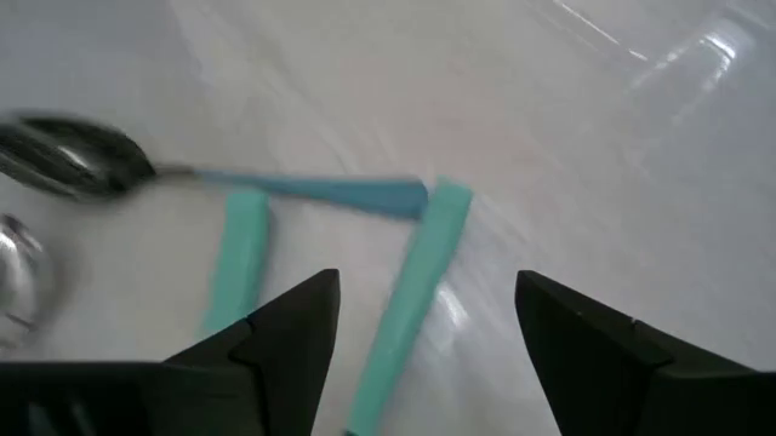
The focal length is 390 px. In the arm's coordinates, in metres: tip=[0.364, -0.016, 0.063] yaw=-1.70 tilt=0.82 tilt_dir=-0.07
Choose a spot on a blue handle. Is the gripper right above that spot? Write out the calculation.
Blue handle: at (394, 198)
Spot straight below the gripper: (427, 330)
Gap right in the image ~ -0.013 m
Gap up in the image ~ 0.063 m
Image right, in the arm's axes = (cos(yaw), sin(yaw)) = (cos(-1.70), sin(-1.70)) = (-0.129, -0.992)
Image up, in the arm's axes = (-sin(yaw), cos(yaw)) = (0.992, -0.129)
Move = gap right * image right + gap up * image up = -0.013 * (-0.129, -0.992) + 0.063 * (0.992, -0.129) = (0.064, 0.005) m
Target = tip + move = (0.364, -0.016) + (0.064, 0.005) = (0.428, -0.011) m
Length of the move = sqrt(0.064**2 + 0.005**2) = 0.064 m
Lined up (within 0.02 m)? 0.064 >= 0.02, so no
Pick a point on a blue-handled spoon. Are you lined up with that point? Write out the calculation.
Blue-handled spoon: at (68, 155)
Spot straight below the gripper: (427, 330)
Gap right in the image ~ -0.159 m
Gap up in the image ~ 0.071 m
Image right, in the arm's axes = (cos(yaw), sin(yaw)) = (cos(-1.70), sin(-1.70)) = (-0.129, -0.992)
Image up, in the arm's axes = (-sin(yaw), cos(yaw)) = (0.992, -0.129)
Move = gap right * image right + gap up * image up = -0.159 * (-0.129, -0.992) + 0.071 * (0.992, -0.129) = (0.091, 0.149) m
Target = tip + move = (0.364, -0.016) + (0.091, 0.149) = (0.455, 0.133) m
Length of the move = sqrt(0.091**2 + 0.149**2) = 0.175 m
Lined up (within 0.02 m)? 0.175 >= 0.02, so no
